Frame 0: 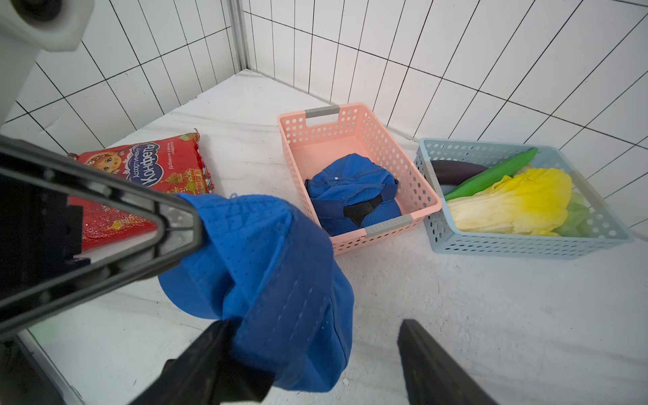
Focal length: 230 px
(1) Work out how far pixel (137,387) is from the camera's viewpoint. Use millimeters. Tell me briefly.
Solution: 281 millimeters, roughly.
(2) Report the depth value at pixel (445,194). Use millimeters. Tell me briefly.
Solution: About 453 millimeters.
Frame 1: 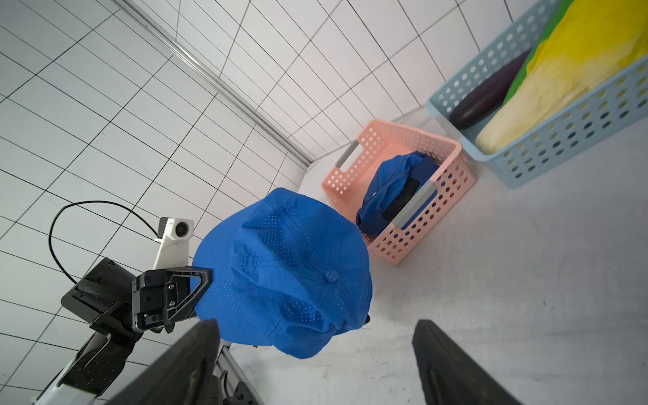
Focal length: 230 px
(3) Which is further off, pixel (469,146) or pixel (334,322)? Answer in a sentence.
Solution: My answer is pixel (469,146).
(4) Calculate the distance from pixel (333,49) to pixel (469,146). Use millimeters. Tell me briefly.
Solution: Straight line: 437 millimeters.
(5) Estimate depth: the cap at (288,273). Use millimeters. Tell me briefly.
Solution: Maybe 207 millimeters.
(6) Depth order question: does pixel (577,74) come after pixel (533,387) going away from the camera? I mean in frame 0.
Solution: Yep.
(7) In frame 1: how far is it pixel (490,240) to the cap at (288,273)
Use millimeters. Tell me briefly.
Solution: Just about 286 millimeters.
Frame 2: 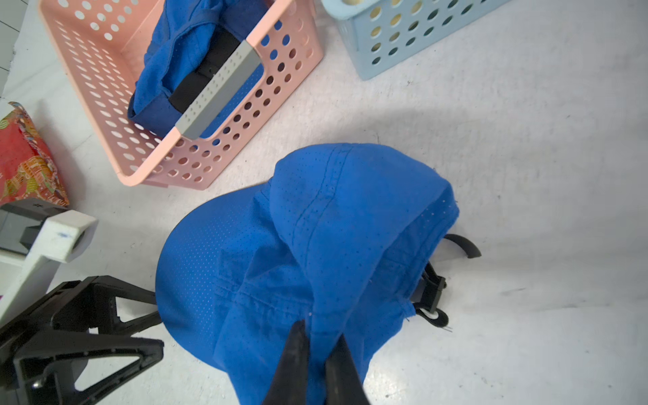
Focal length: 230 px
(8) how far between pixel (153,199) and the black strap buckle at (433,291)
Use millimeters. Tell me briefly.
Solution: About 320 millimeters apart.
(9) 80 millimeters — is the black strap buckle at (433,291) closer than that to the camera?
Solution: Nope.
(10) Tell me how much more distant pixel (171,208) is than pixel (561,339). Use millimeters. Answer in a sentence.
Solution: Depth difference is 119 millimeters.
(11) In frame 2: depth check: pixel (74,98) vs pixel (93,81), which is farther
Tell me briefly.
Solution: Probably pixel (74,98).
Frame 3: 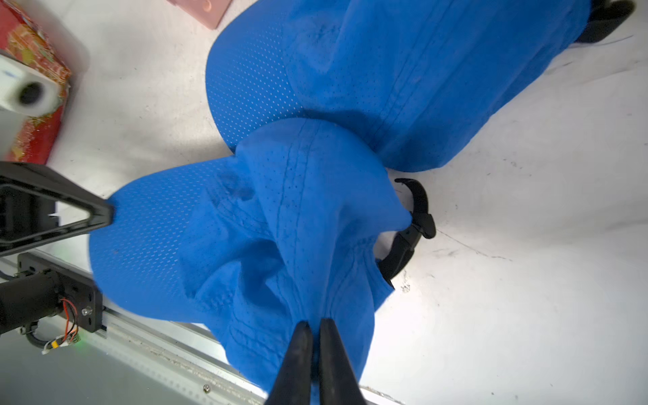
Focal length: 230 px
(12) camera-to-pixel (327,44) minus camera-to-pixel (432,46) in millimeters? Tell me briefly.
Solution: by 38 millimeters
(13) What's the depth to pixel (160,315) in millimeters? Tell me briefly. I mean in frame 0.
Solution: 327 millimeters or so.
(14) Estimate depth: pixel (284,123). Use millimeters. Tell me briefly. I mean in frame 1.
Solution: Estimated at 894 millimeters.
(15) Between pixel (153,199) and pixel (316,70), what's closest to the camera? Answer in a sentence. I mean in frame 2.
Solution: Pixel (316,70) is closest.
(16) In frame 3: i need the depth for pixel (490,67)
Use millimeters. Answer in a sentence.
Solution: It's about 105 millimeters away.
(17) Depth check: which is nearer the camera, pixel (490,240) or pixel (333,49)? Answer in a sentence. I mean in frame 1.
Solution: Pixel (490,240) is nearer the lens.
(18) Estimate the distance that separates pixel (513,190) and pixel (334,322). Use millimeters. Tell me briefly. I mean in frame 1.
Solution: ~310 millimeters
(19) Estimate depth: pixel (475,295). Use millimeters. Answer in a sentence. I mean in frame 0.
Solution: It's roughly 368 millimeters from the lens.
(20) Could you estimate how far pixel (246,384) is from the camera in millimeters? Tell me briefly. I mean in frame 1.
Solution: 562 millimeters or so.
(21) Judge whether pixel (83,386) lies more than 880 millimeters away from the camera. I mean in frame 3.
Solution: Nope.
